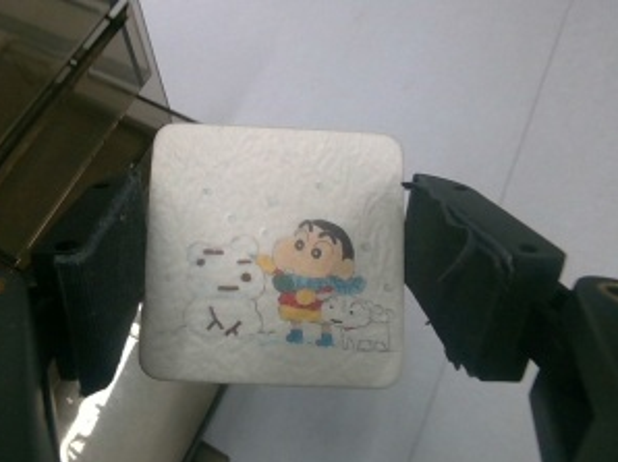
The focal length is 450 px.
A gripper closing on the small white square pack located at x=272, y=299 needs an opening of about 5.1 cm.
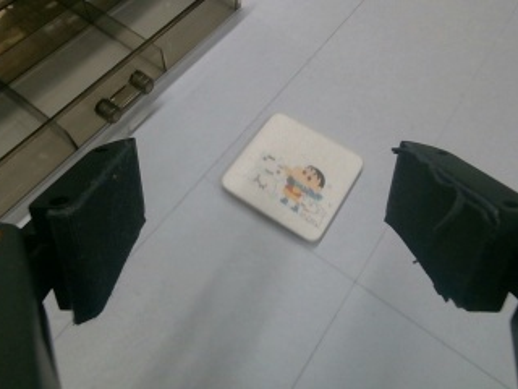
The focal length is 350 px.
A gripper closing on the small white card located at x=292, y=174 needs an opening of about 5.7 cm.
